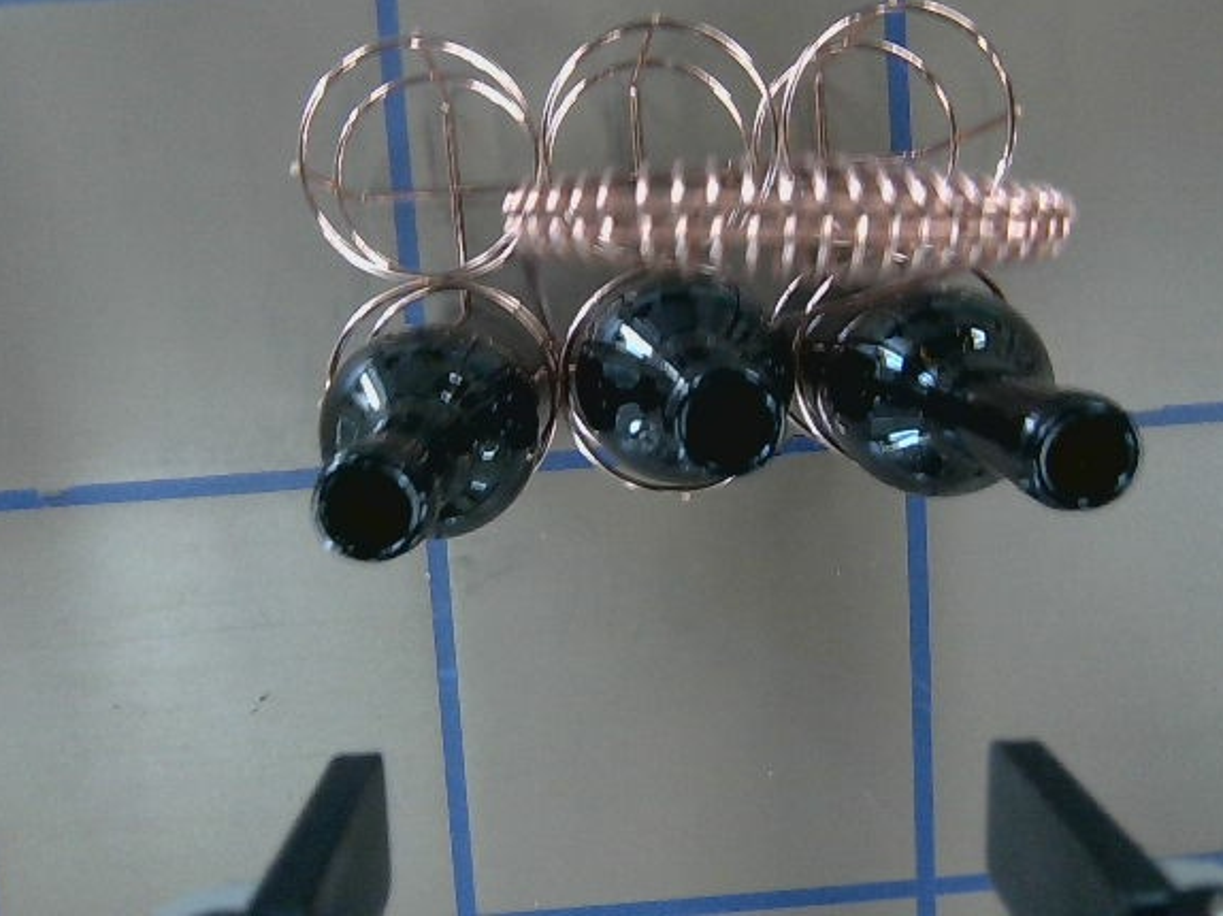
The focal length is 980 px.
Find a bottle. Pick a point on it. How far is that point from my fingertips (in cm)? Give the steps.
Where the fingertips would meet: pixel (682, 768), depth ≈ 16.0 cm
Bottle: pixel (927, 382), depth ≈ 30.7 cm
Ahead = object depth - fingertip depth = 30.7 - 16.0 = 14.7 cm
Right of the fingertips ≈ 8.7 cm
Down from the fingertips ≈ -6.5 cm
Total distance = √(ahead² + right² + down²) = √(14.7² + 8.7² + (-6.5)²) = 18.3 cm
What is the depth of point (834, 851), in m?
0.513
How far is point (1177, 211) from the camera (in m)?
0.483
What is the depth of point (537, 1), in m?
0.463
